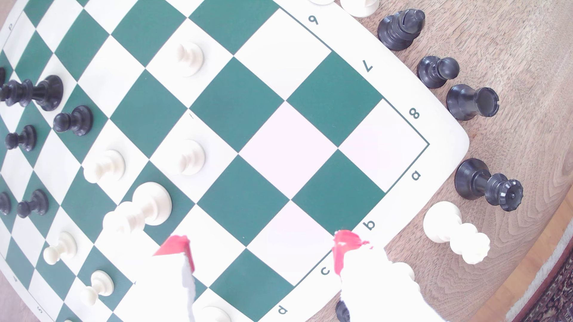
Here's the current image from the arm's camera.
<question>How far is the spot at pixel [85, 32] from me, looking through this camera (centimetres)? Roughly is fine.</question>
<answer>18 centimetres.</answer>
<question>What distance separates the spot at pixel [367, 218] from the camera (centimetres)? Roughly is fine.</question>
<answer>Maybe 20 centimetres.</answer>
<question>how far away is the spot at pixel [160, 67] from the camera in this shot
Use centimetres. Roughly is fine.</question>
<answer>Somewhere near 19 centimetres.</answer>
